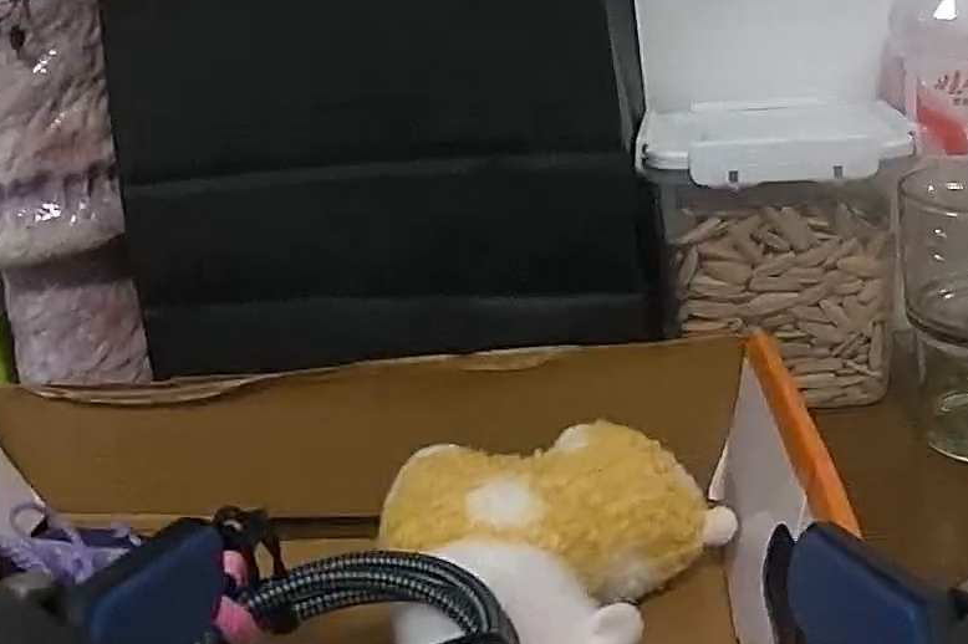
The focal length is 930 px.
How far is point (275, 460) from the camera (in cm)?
35.2
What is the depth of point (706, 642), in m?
0.270
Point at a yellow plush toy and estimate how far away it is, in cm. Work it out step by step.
Position in the image: (609, 499)
Endpoints: (407, 462), (727, 542)
Apparent span = sqrt((727 - 407)**2 + (542 - 462)**2) = 330 px
True span ~ 10.5 cm
Distance from the camera = focal length * true span / apparent span = 930 * 10.5 / 330 = 29.6 cm
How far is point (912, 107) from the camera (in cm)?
40.2
